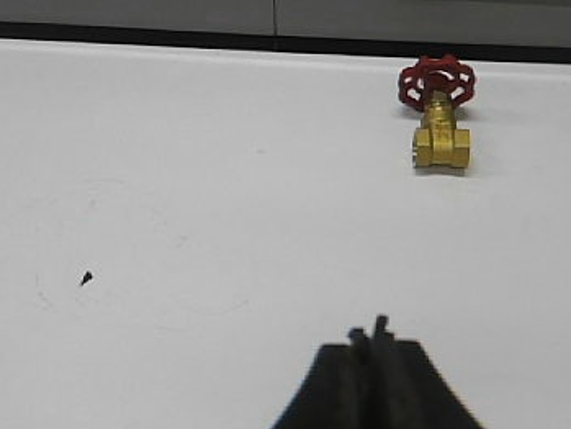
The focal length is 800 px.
Q1. Which is nearer to us in this shot, pixel (193, 149) or pixel (49, 45)?
A1. Pixel (193, 149)

Q2. Estimate depth: pixel (373, 248). Answer in mm.
A2. 457 millimetres

Q3. Please tell me the depth of pixel (529, 305) as seen from the camera. Answer in mm.
A3. 424 millimetres

Q4. Checking: how far is pixel (49, 45) from pixel (108, 336) in mm?
A4. 281 millimetres

